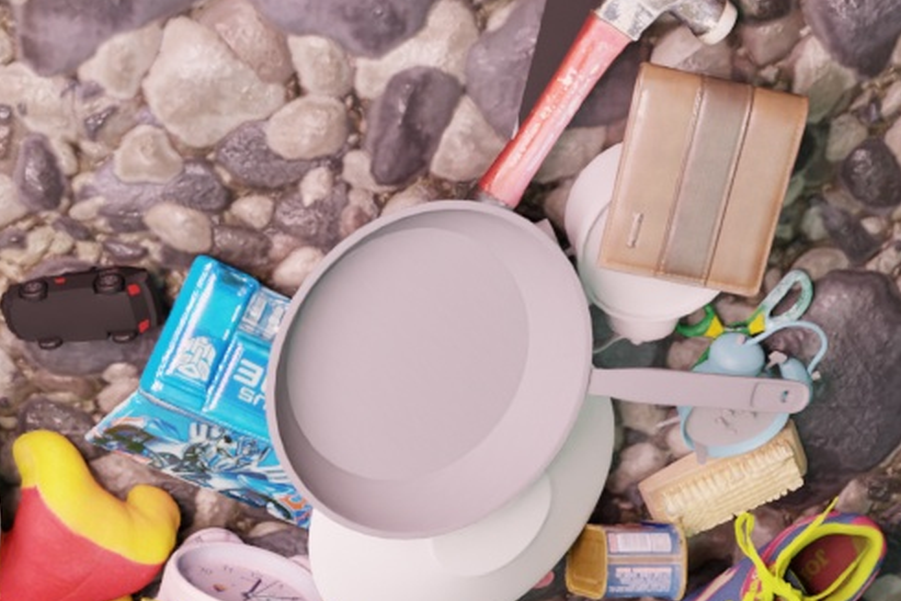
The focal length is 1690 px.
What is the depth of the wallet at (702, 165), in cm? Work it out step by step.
Opposite edges: (725, 79), (679, 283)
Physical span ≈ 11.9 cm
Span in pixels = √((725 - 679)² + (283 - 79)²) = 209 px
Depth = focal length × physical span / span in pixels = 1690 × 11.9 / 209 = 96.2 cm
